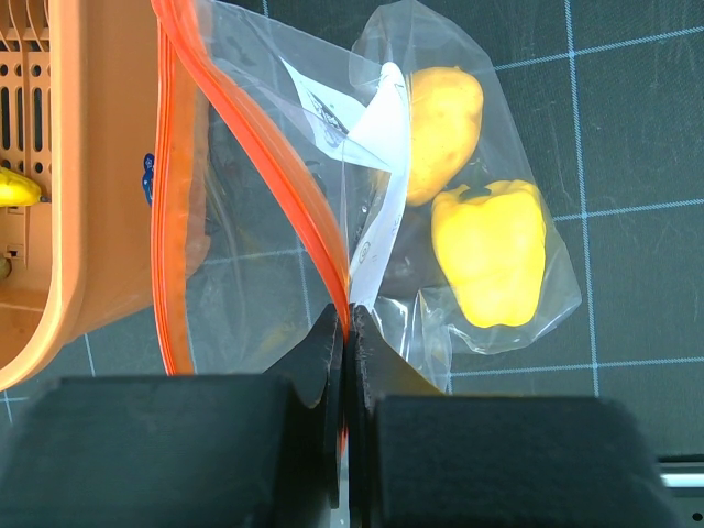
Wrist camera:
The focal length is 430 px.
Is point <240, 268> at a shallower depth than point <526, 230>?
no

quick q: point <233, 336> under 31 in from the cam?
yes

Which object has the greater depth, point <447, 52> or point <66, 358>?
point <66, 358>

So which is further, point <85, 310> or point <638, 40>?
point <638, 40>

